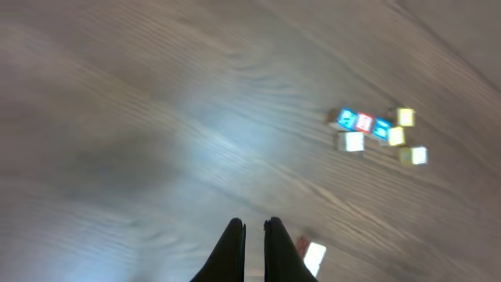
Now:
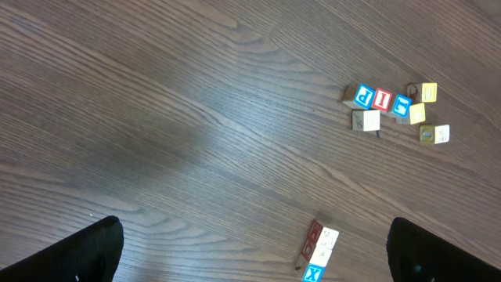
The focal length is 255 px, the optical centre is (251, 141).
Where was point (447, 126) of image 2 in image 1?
[424, 148]
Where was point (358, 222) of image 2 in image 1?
[344, 239]
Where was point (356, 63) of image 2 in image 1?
[340, 89]
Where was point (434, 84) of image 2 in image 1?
[411, 110]
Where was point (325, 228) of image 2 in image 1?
[312, 244]
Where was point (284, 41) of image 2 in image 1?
[275, 68]
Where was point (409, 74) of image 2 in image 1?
[388, 100]
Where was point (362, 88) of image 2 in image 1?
[346, 112]
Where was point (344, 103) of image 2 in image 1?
[329, 124]
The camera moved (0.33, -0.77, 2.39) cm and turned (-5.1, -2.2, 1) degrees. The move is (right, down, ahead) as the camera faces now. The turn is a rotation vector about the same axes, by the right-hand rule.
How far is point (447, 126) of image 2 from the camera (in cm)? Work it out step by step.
Match in image 1: (424, 148)
Lens distortion: small
Corrected for the turn = (424, 148) rotated by (5.1, 2.2, -1) degrees = (439, 122)
Parallax in x = 439 - 447 = -8 px, too small to triangulate
Depth by eye ~ 42.7 cm
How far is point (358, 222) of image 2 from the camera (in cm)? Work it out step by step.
Match in image 1: (344, 239)
Lens distortion: small
Corrected for the turn = (344, 239) rotated by (5.1, 2.2, -1) degrees = (354, 213)
Parallax in y = 213 - 222 = -9 px, too small to triangulate
Depth by eye ~ 43.8 cm
